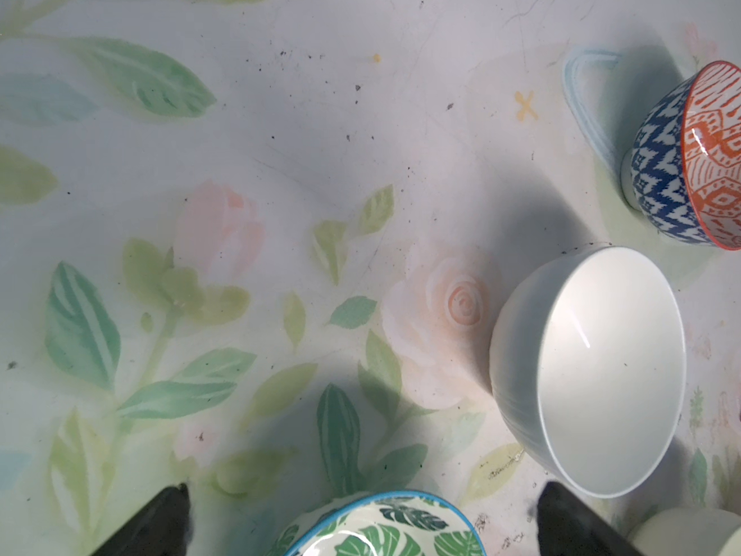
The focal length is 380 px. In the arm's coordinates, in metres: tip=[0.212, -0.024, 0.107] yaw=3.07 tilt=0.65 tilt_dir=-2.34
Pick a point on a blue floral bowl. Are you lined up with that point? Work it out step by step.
Blue floral bowl: pixel (398, 538)
Going straight down, the gripper lands at: (272, 387)
Offset right in the picture ≈ 0.061 m
Offset up in the picture ≈ -0.076 m
Picture right, in the arm's axes = (cos(yaw), sin(yaw)) = (cos(3.07), sin(3.07)) = (-0.997, 0.072)
Picture up, in the arm's axes = (-sin(yaw), cos(yaw)) = (-0.072, -0.997)
Move = offset right × picture right + offset up × picture up = 0.061 × (-0.997, 0.072) + (-0.076) × (-0.072, -0.997) = (-0.055, 0.080) m
Target = tip + move = (0.212, -0.024) + (-0.055, 0.080) = (0.157, 0.056) m
Length of the move = √((-0.055)² + 0.080²) = 0.097 m
Lined up (within 0.02 m)? 0.097 ≥ 0.02, so no
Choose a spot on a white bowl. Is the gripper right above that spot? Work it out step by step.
White bowl: pixel (589, 332)
Going straight down, the gripper lands at: (272, 387)
Offset right in the picture ≈ 0.198 m
Offset up in the picture ≈ 0.016 m
Picture right, in the arm's axes = (cos(yaw), sin(yaw)) = (cos(3.07), sin(3.07)) = (-0.997, 0.072)
Picture up, in the arm's axes = (-sin(yaw), cos(yaw)) = (-0.072, -0.997)
Move = offset right × picture right + offset up × picture up = 0.198 × (-0.997, 0.072) + 0.016 × (-0.072, -0.997) = (-0.199, -0.002) m
Target = tip + move = (0.212, -0.024) + (-0.199, -0.002) = (0.013, -0.026) m
Length of the move = √((-0.199)² + (-0.002)²) = 0.199 m
Lined up (within 0.02 m)? 0.199 ≥ 0.02, so no
